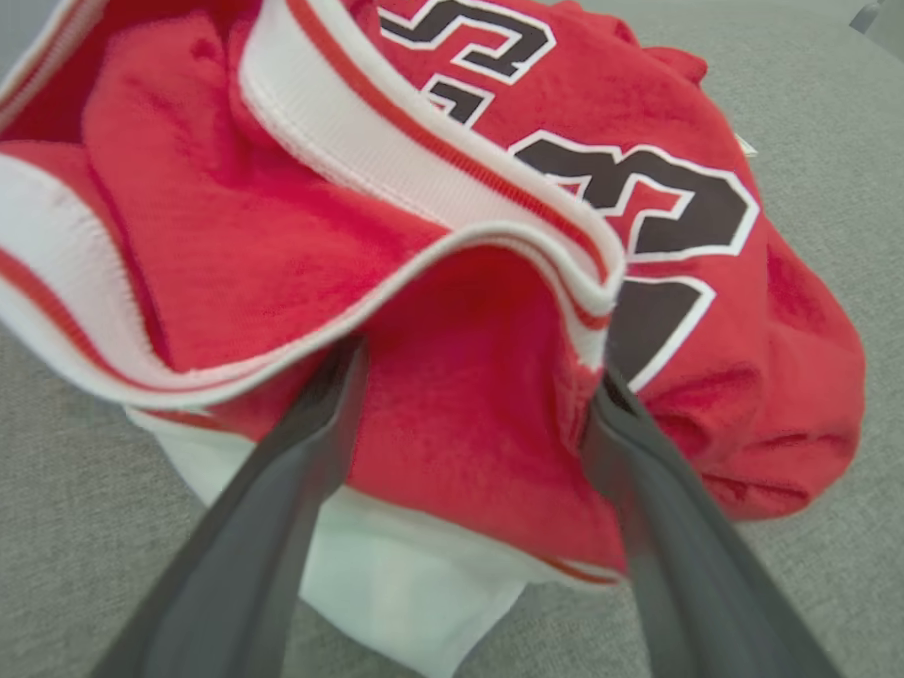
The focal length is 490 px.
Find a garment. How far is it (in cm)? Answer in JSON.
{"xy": [523, 140], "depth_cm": 15.3}
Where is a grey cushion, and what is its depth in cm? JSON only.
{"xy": [3, 510], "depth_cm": 12.2}
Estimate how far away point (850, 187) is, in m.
0.248
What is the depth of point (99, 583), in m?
0.117
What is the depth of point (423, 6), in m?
0.157
